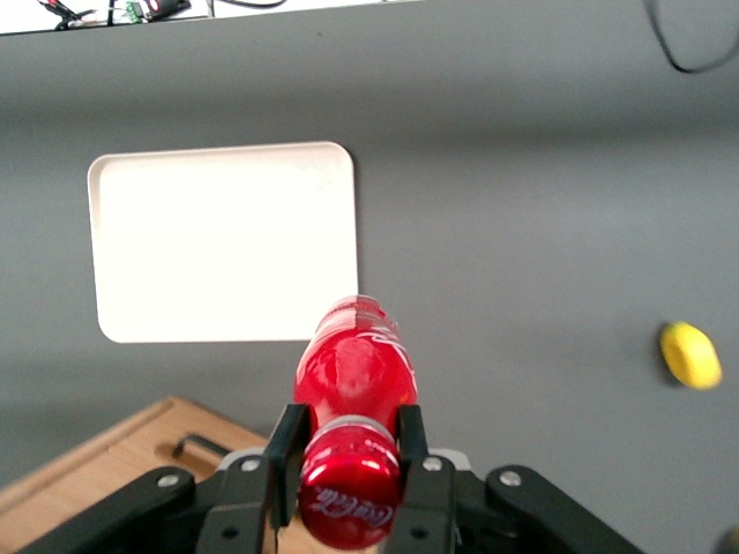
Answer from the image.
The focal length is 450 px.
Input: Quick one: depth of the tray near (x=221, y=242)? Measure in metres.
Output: 0.610 meters
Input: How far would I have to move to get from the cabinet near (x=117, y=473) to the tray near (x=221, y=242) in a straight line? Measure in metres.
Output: 0.300 meters
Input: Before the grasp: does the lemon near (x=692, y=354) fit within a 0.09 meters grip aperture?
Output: yes
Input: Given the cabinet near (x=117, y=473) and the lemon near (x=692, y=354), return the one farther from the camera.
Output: the lemon
